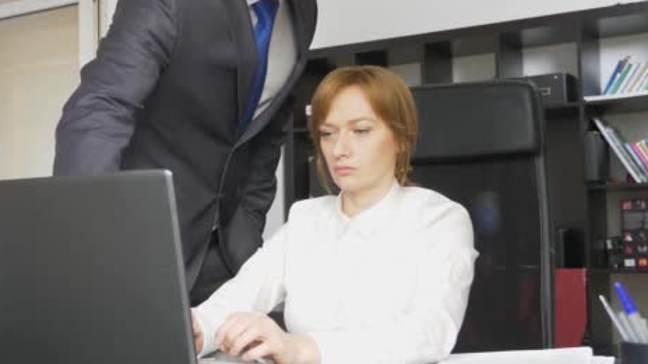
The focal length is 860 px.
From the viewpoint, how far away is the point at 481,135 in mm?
1828

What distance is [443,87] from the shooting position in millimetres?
1868

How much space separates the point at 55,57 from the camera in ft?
17.4

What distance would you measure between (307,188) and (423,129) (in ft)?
9.20

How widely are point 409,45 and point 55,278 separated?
3.59 m

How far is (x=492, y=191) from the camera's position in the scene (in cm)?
181

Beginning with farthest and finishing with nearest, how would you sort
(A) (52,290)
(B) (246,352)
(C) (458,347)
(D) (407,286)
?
(C) (458,347) > (D) (407,286) > (B) (246,352) > (A) (52,290)

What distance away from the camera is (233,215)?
6.07 feet

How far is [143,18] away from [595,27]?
115 inches

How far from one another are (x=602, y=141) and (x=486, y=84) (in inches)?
90.2

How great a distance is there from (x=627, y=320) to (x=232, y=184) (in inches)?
47.9

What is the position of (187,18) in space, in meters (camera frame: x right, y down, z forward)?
(-0.25, -0.30, 1.58)

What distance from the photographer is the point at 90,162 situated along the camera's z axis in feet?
4.46

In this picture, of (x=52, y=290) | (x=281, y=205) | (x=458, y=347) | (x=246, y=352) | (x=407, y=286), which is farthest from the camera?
(x=281, y=205)

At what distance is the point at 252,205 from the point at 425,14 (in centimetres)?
292

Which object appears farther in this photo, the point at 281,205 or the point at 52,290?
the point at 281,205

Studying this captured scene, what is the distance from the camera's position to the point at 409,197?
5.03 ft

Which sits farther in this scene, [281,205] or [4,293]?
[281,205]

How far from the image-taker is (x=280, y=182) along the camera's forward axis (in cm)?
478

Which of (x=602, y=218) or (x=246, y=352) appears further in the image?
(x=602, y=218)

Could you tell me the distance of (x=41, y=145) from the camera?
5.45 m

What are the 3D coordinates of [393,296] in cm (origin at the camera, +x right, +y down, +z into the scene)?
(12, 19, 143)

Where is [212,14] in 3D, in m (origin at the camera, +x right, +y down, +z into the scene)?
(-0.21, -0.31, 1.60)
